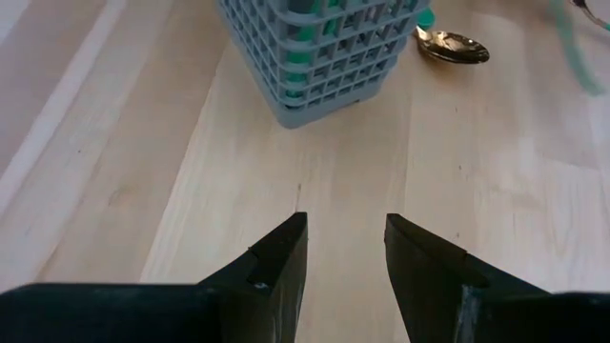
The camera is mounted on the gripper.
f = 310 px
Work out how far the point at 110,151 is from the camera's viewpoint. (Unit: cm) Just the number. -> 18.6
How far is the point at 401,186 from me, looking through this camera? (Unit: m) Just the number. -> 0.199
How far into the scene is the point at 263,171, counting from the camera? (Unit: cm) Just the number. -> 19.2
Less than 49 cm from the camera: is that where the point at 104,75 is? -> Yes
